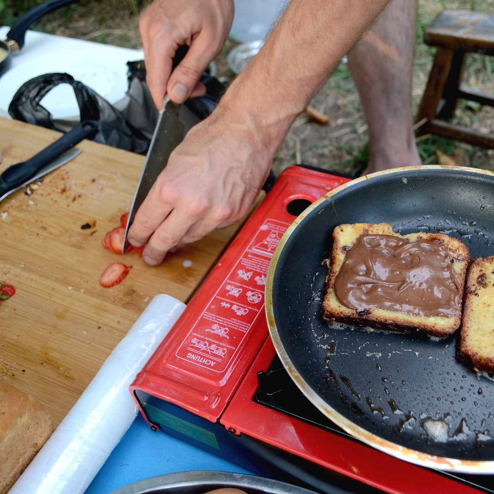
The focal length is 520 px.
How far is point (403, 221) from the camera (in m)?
0.500
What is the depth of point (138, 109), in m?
0.749
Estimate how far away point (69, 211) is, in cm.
58.8
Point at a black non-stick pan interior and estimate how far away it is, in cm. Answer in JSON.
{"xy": [429, 364], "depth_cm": 40.1}
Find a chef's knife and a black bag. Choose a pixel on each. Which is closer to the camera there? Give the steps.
Chef's knife: at (157, 156), depth ≈ 52.2 cm
Black bag: at (108, 115), depth ≈ 71.5 cm
Compare the depths: 52.2 < 71.5
Answer: chef's knife
